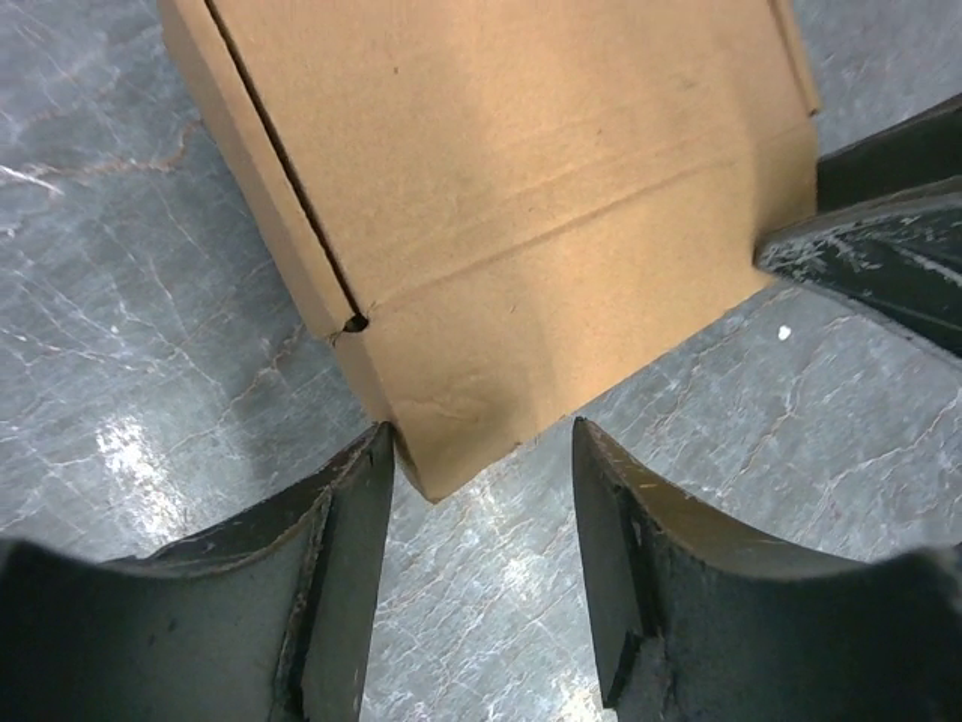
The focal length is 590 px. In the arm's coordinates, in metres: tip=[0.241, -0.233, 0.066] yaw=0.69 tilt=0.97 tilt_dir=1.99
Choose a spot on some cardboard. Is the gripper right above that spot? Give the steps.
Cardboard: pixel (508, 196)
Going straight down, the gripper lands at: (476, 438)
Offset right in the image: about 0.006 m
Offset up in the image: about 0.061 m
Image right, in the arm's axes = (cos(yaw), sin(yaw)) = (cos(0.69), sin(0.69)) = (0.771, 0.637)
Image up, in the arm's axes = (-sin(yaw), cos(yaw)) = (-0.637, 0.771)
Move = offset right * image right + offset up * image up = 0.006 * (0.771, 0.637) + 0.061 * (-0.637, 0.771) = (-0.034, 0.051) m
New position = tip + move = (0.241, -0.233) + (-0.034, 0.051) = (0.207, -0.182) m
Distance to move = sqrt((-0.034)^2 + 0.051^2) = 0.061 m
Lined up (within 0.02 m)? 0.061 >= 0.02, so no
